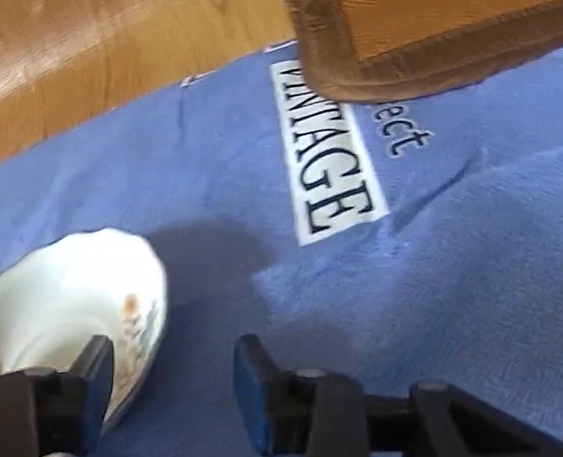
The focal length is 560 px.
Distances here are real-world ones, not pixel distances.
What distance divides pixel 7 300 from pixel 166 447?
0.301 feet

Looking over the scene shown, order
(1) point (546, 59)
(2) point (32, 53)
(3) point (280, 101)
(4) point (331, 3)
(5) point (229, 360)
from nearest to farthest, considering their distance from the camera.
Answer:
(5) point (229, 360) → (1) point (546, 59) → (3) point (280, 101) → (4) point (331, 3) → (2) point (32, 53)

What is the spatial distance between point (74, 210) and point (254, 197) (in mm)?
111

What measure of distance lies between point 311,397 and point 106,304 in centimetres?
11.1

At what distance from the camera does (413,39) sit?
0.273 meters

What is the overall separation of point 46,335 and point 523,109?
204 mm

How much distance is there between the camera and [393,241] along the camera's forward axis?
0.180 m

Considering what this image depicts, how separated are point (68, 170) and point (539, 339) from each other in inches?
11.37

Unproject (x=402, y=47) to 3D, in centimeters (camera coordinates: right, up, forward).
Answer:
(6.4, 9.0, 27.1)

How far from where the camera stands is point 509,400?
13.1 cm

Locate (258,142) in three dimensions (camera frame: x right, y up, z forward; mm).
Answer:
(-11, 42, 271)

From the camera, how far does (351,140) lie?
0.243 m

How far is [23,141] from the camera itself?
0.415m

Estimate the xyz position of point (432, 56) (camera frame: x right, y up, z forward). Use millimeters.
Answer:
(75, 81, 256)

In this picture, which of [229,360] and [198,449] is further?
[229,360]

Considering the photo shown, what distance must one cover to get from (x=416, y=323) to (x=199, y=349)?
0.072 meters

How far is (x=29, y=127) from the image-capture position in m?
0.416

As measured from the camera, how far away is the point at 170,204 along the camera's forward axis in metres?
0.259

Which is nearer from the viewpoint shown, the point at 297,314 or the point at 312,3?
the point at 297,314

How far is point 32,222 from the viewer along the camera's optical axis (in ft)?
0.980

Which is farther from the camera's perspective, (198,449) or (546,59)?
(546,59)

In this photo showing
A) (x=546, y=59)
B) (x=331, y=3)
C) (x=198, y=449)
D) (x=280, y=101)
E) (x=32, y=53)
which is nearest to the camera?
(x=198, y=449)

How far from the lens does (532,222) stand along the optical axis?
163 millimetres
